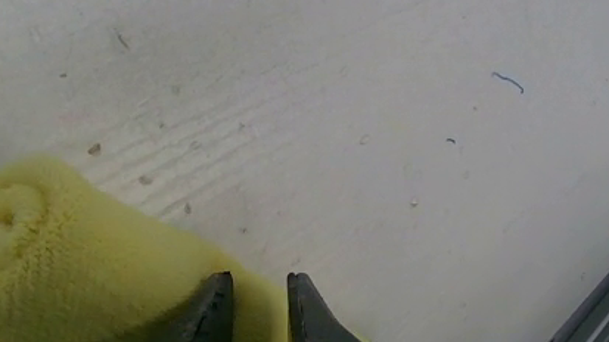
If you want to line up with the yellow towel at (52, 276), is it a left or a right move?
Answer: left
